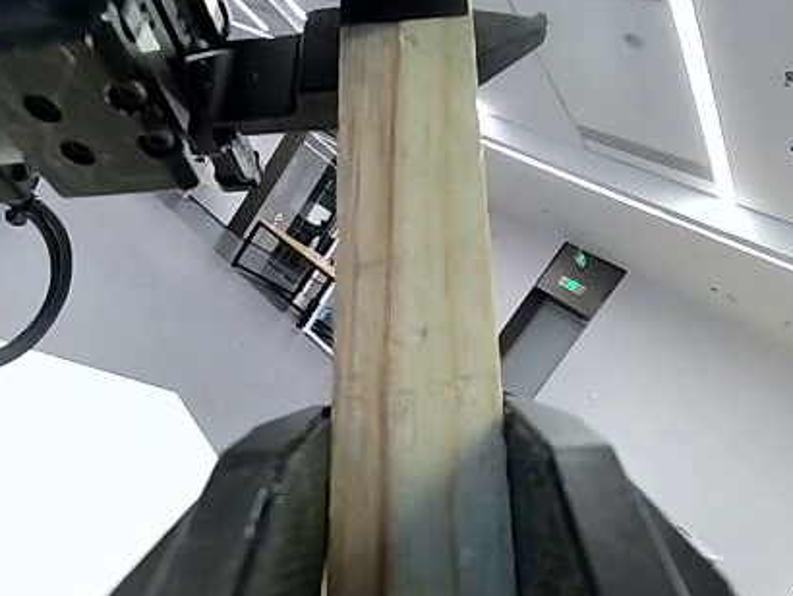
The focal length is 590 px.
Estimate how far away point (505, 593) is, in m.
0.08
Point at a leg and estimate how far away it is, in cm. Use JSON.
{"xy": [407, 327], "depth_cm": 10.1}
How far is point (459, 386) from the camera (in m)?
0.10
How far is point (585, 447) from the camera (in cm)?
7.5
